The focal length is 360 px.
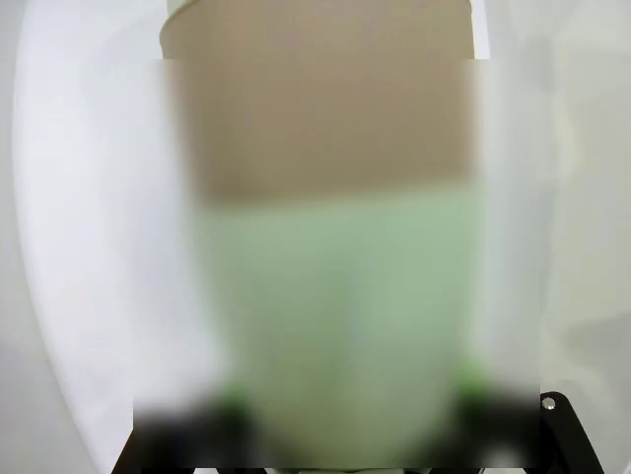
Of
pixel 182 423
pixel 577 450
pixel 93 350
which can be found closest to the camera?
pixel 577 450

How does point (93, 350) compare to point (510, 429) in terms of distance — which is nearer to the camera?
point (510, 429)

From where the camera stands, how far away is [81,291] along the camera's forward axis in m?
0.244

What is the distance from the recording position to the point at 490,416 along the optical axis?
3.24 inches

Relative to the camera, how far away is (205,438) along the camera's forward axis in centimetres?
8.3

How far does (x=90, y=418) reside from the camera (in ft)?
0.743

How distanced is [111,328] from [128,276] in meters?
0.043

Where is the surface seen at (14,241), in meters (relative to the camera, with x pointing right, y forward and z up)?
(-0.282, 0.245, 0.002)

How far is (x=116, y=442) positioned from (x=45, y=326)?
0.377 feet

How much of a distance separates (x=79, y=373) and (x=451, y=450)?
284mm

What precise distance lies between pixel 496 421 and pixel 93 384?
0.928 feet

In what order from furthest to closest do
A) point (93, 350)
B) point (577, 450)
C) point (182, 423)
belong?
point (93, 350)
point (182, 423)
point (577, 450)

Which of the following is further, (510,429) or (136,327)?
(136,327)

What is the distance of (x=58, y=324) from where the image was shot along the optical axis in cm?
23.8

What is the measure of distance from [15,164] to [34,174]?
36 mm

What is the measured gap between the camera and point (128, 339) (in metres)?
0.239

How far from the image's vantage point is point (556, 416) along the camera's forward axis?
7.3cm

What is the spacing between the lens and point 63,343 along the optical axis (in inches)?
9.27

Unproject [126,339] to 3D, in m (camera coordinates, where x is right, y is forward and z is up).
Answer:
(-0.146, 0.239, -0.073)

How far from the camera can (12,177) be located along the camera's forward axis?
253mm

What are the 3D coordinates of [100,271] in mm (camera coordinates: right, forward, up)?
(-173, 247, -22)

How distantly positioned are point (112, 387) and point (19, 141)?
0.260 m

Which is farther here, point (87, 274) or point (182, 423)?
point (87, 274)
